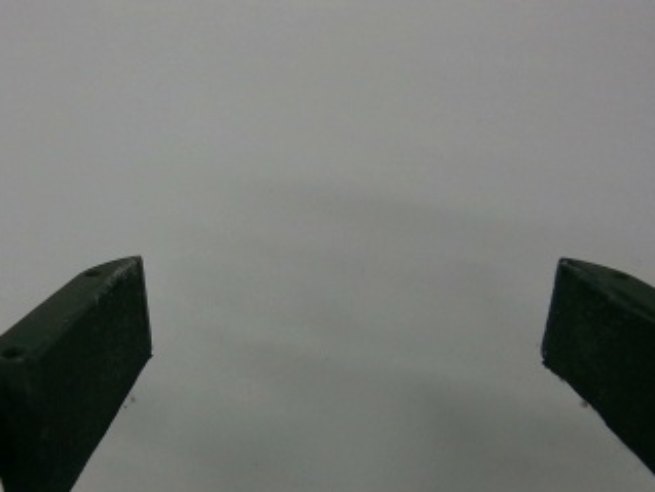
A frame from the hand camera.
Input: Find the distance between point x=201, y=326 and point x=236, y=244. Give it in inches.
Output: Roughly 1.2 in
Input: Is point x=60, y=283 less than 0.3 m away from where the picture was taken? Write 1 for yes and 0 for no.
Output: 1
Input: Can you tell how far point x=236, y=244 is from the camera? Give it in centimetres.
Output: Roughly 14.9 cm
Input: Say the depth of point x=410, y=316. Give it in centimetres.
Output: Roughly 13.5 cm
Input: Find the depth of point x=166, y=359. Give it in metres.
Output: Roughly 0.124 m
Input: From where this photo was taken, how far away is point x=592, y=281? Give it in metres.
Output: Roughly 0.083 m
